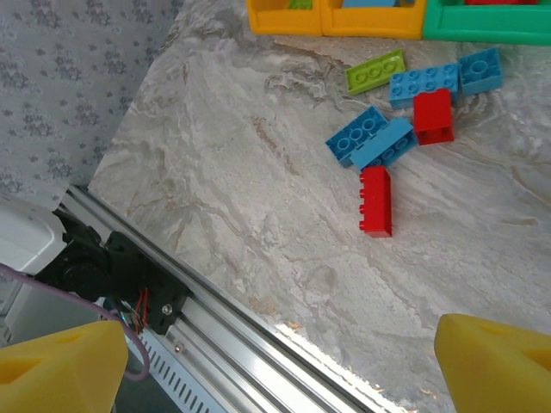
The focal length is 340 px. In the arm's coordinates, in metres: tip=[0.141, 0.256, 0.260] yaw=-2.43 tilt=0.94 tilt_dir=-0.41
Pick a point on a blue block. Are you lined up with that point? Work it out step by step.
Blue block: at (480, 75)
Spot straight below the gripper: (425, 334)
Offset right in the picture ≈ 0.089 m
Offset up in the picture ≈ 0.221 m
Picture right, in the arm's axes = (cos(yaw), sin(yaw)) = (cos(-2.43), sin(-2.43)) = (-0.757, -0.653)
Picture up, in the arm's axes = (-sin(yaw), cos(yaw)) = (0.653, -0.757)
Move = offset right × picture right + offset up × picture up = 0.089 × (-0.757, -0.653) + 0.221 × (0.653, -0.757) = (0.077, -0.225) m
New position = tip + move = (0.141, 0.256) + (0.077, -0.225) = (0.218, 0.031) m
Length of the move = √(0.077² + (-0.225)²) = 0.238 m
Lined up (within 0.02 m)? 0.238 ≥ 0.02, so no
